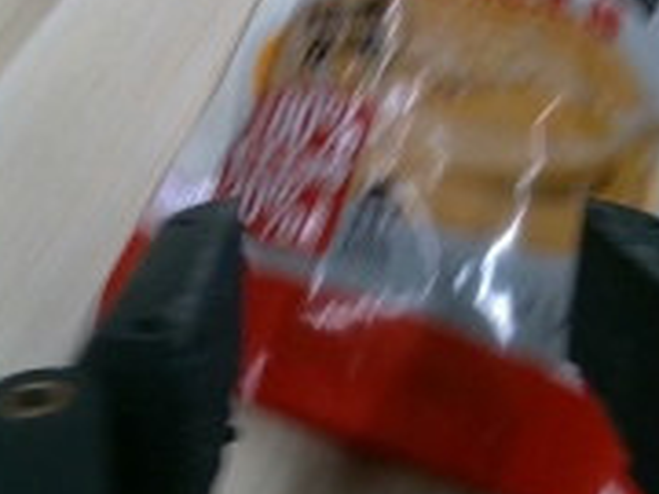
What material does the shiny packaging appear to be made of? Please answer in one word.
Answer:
Plastic
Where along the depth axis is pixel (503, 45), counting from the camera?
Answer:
Approx. 14 centimetres.
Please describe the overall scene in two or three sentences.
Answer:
A shiny package with a red lower section and a tan and brown area above it lies on a pale surface that resembles wood. Black gripper fingers are visible on the left and right sides of the view. The image is blurry, so the printing on the package is difficult to read.
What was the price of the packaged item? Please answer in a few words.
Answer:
The photo cannot show that.
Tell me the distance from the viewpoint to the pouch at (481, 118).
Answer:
Approx. 14 centimetres.
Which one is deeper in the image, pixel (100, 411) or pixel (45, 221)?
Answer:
Pixel (45, 221).
